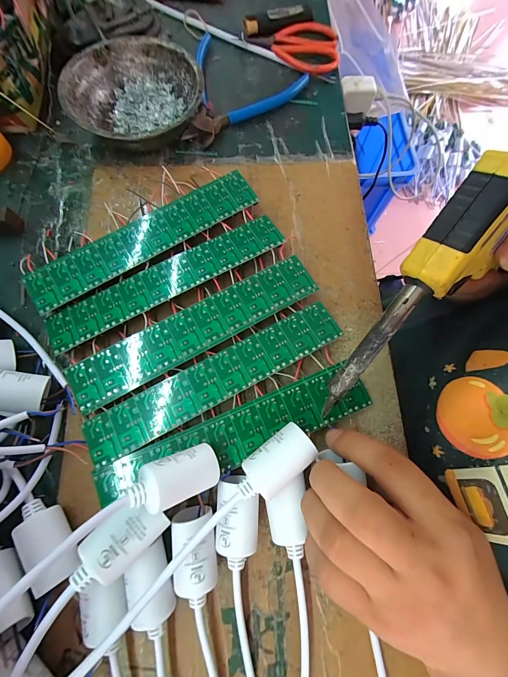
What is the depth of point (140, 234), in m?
0.25
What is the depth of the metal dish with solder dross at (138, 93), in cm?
29.2
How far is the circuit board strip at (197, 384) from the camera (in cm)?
22.5
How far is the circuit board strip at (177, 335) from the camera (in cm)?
23.7
